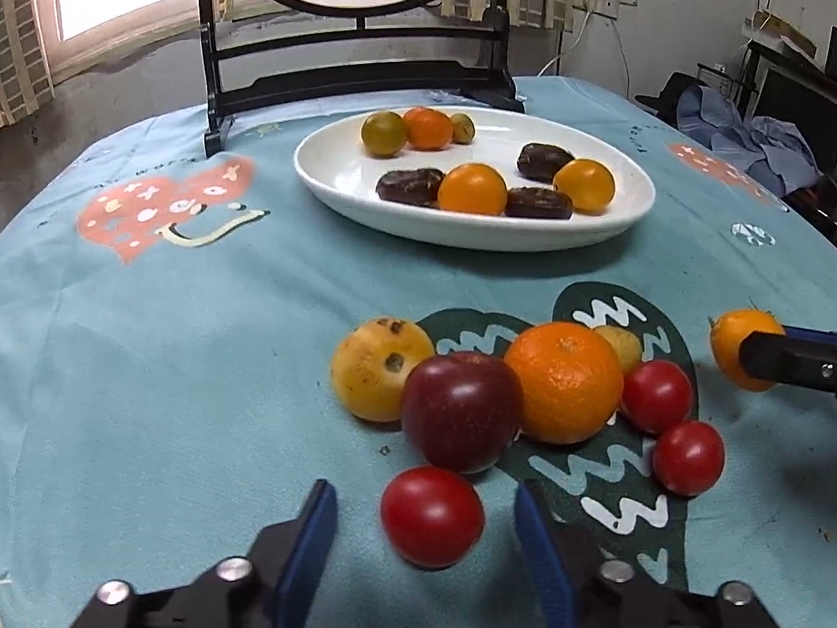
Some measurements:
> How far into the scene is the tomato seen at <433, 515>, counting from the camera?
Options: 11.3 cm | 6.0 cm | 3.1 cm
11.3 cm
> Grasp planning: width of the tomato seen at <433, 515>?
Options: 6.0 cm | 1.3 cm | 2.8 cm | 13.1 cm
2.8 cm
